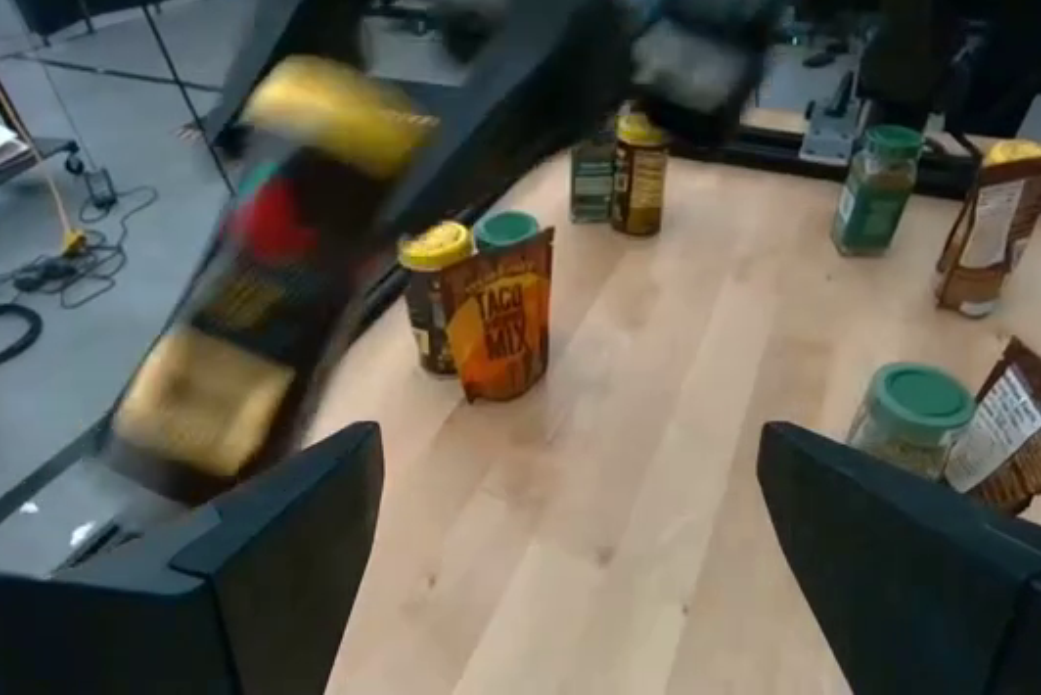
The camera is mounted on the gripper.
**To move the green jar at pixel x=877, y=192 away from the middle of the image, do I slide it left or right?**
right

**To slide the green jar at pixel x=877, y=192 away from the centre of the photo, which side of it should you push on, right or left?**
left

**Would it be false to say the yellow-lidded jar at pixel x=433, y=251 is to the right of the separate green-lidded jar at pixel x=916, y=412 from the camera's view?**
yes

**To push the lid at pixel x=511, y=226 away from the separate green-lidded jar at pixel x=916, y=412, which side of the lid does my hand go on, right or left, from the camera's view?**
right

